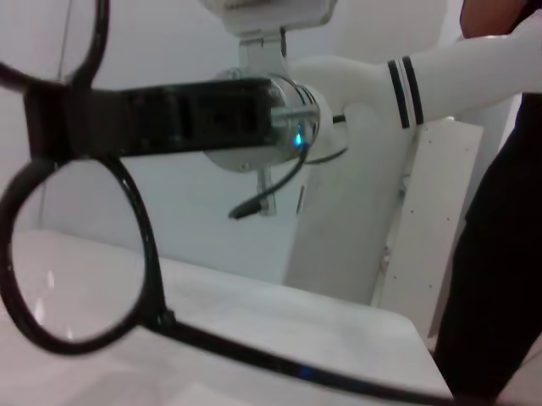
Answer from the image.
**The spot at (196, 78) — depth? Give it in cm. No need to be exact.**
74

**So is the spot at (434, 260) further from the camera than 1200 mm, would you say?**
Yes

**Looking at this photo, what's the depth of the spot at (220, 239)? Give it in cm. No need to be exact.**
78

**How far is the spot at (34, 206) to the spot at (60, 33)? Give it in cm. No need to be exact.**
25

